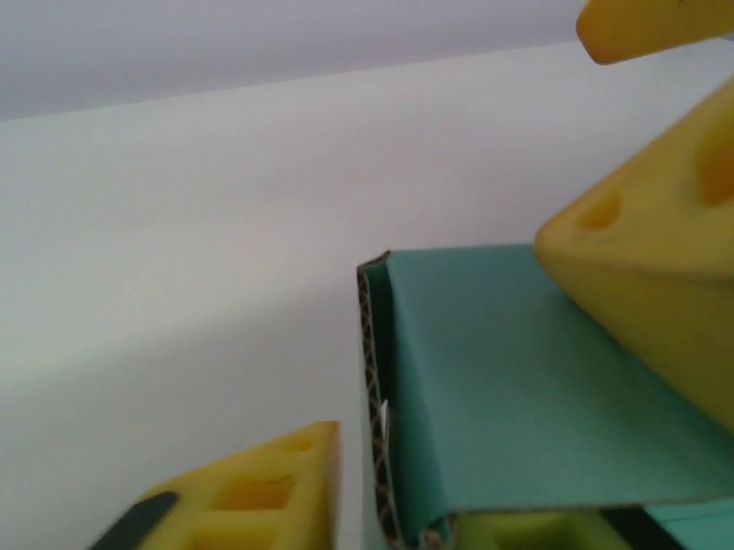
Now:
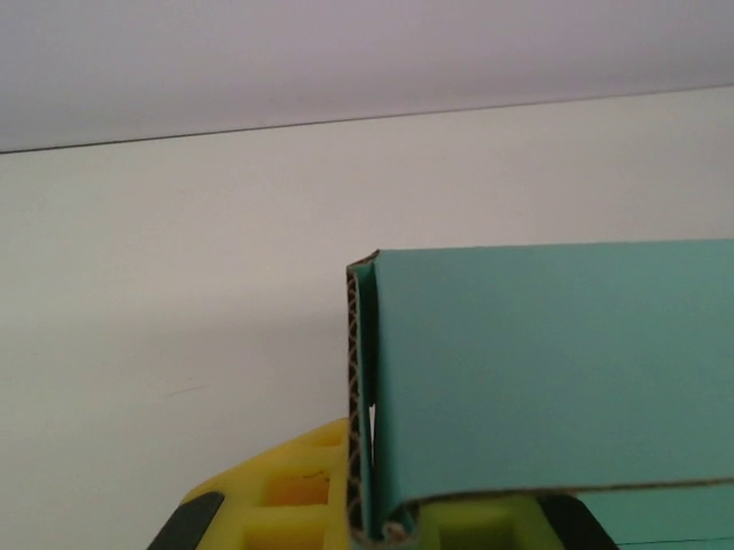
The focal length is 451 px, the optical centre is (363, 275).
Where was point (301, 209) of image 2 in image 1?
[125, 187]
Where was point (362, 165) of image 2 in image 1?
[204, 135]
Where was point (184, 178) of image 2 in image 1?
out of view
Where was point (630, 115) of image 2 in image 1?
[484, 68]
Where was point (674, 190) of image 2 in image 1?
[535, 127]
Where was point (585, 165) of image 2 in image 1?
[447, 113]
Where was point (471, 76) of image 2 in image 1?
[321, 39]
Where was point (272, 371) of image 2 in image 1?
[76, 381]
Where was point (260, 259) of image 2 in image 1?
[68, 248]
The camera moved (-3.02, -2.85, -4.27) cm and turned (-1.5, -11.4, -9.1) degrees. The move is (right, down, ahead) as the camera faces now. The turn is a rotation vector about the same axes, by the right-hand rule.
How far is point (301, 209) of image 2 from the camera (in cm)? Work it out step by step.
Match in image 1: (125, 187)
Lens distortion: small
With the camera's turn undone = (125, 187) rotated by (1.5, 11.4, 9.1) degrees = (245, 155)
Disparity in x = 245 − 301 = -56 px
Pixels from centre = 245 − 363 = -118 px
Depth = (focal length × move right − pixels from centre × move ahead) / disparity = (451 × (-3.02) − (-118) × (-4.27)) / (-56) = (-1362.02 − 503.86) / (-56) = -1865.88 / (-56) = 33.3 cm
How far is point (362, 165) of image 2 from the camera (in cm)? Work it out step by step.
Match in image 1: (204, 135)
Lens distortion: small
With the camera's turn undone = (204, 135) rotated by (1.5, 11.4, 9.1) degrees = (322, 113)
Disparity in y = 113 − 165 = -52 px
Pixels from centre = 113 − 275 = -162 px
Depth = (focal length × move down − pixels from centre × move ahead) / disparity = (451 × (-2.85) − (-162) × (-4.27)) / (-52) = (-1285.35 − 691.74) / (-52) = -1977.09 / (-52) = 38.0 cm
